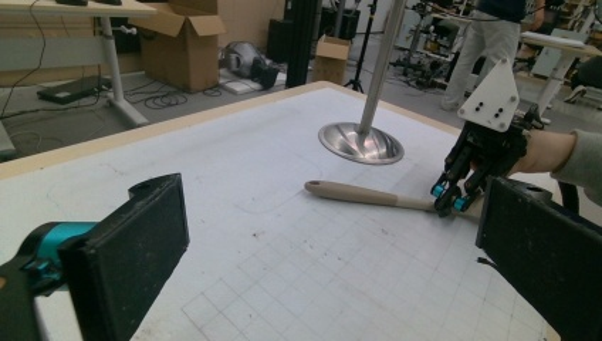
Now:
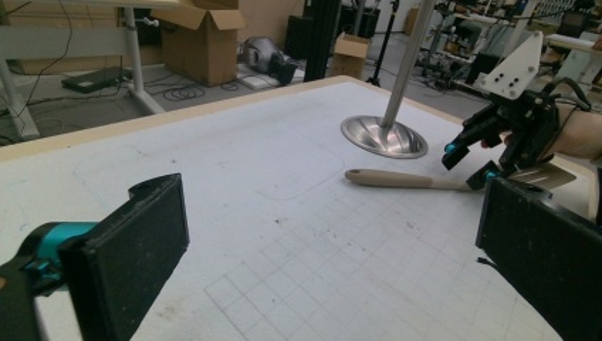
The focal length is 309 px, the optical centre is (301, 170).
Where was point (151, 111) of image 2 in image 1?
[132, 121]
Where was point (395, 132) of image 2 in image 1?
[372, 138]
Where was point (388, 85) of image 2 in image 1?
[370, 86]
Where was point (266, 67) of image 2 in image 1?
[248, 72]
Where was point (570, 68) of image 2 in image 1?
[543, 64]
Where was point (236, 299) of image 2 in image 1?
[213, 316]
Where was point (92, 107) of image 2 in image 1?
[71, 118]
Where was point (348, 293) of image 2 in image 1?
[324, 303]
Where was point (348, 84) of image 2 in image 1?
[327, 90]
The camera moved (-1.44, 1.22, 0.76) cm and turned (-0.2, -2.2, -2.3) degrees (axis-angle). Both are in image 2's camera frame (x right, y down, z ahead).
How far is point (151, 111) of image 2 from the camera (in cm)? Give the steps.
In image 1: (132, 121)
Lens distortion: small
With the camera's turn undone = (132, 121) rotated by (0.2, 2.2, 2.3) degrees = (149, 114)
Parallax in y = 114 - 111 = 3 px, too small to triangulate
Estimated depth: about 169.5 cm
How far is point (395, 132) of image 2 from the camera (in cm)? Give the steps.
In image 1: (372, 138)
Lens distortion: small
With the camera's turn undone = (372, 138) rotated by (0.2, 2.2, 2.3) degrees = (386, 140)
Parallax in x = 386 - 395 = -9 px, too small to triangulate
Estimated depth: about 51.5 cm
